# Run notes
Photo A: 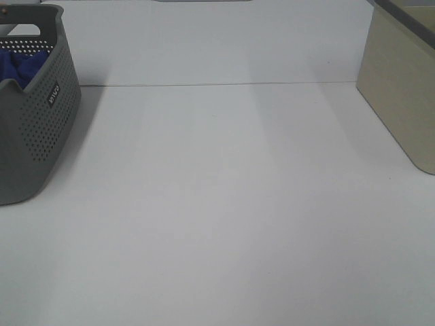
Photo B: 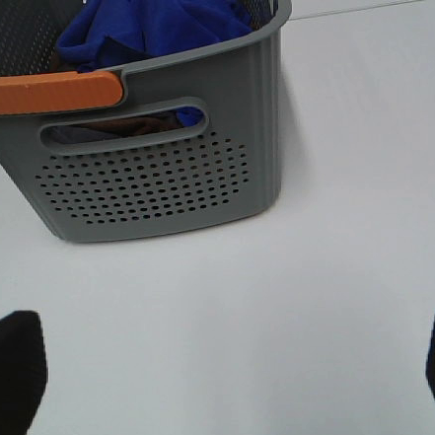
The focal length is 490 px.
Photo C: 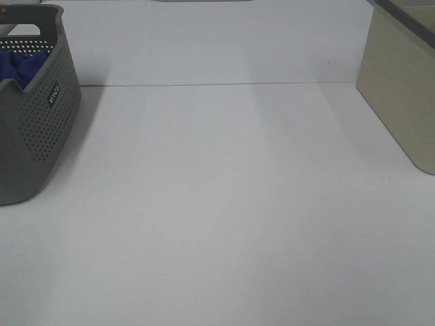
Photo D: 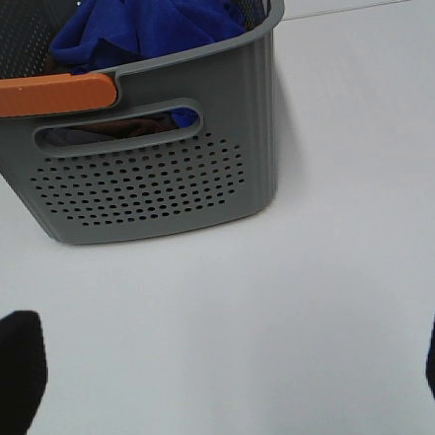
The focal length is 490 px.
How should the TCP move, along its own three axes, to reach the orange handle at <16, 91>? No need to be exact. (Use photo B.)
Left: 137 millimeters, then up: 36 millimeters, then forward: 220 millimeters.
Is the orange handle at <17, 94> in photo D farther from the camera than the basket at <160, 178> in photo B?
No.
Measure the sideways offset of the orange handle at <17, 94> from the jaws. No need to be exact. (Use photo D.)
Left: 136 millimeters.
